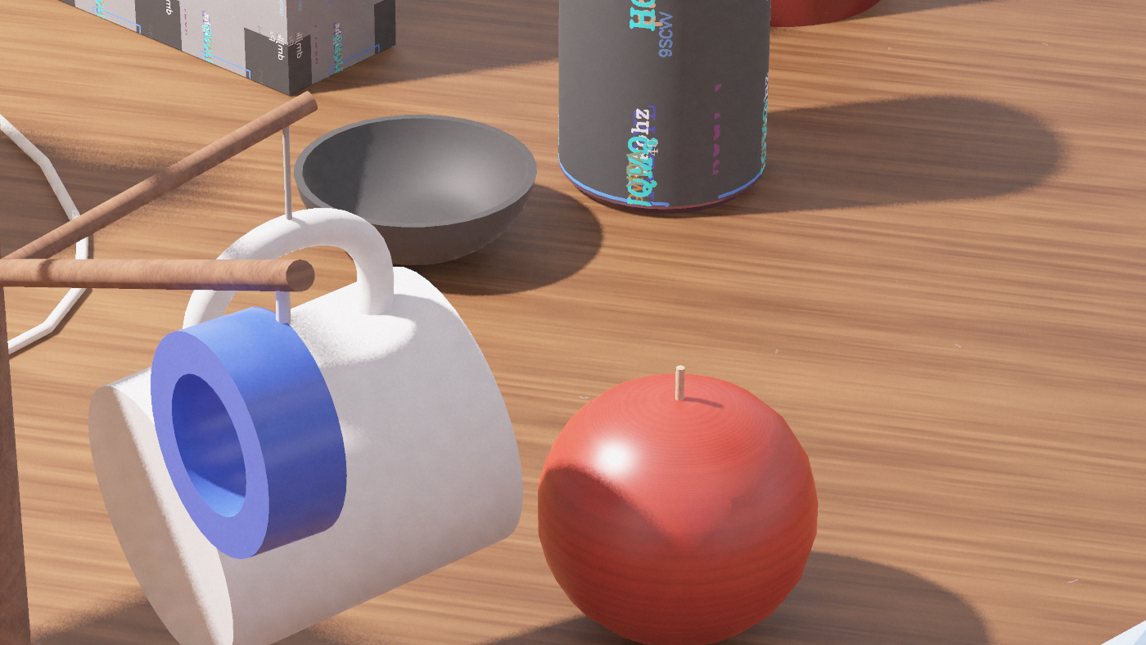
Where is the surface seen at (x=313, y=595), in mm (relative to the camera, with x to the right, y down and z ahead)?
(-69, 73, 1036)

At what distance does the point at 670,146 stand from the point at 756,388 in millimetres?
121

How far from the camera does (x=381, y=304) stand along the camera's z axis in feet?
3.445

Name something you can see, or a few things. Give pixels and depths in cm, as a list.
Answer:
- mug [396, 444]: 103.4 cm

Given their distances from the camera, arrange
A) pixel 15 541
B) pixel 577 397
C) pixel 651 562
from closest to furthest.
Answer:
pixel 15 541
pixel 651 562
pixel 577 397

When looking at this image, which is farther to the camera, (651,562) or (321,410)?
(651,562)

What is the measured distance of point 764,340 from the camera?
4.221ft

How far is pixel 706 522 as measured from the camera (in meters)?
1.087

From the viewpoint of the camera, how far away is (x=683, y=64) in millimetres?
1330

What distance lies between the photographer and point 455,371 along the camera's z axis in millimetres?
1044

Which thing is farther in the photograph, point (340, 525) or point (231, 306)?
point (231, 306)

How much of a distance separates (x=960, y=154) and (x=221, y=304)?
45.1cm

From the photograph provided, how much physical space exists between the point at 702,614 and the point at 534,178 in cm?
26.9

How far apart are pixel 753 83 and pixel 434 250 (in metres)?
0.132

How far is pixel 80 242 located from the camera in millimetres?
1334

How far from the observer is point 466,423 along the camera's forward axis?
1043mm

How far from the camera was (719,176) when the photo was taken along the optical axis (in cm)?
135.7

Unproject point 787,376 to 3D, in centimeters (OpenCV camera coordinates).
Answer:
(7.0, 1.8, 126.6)
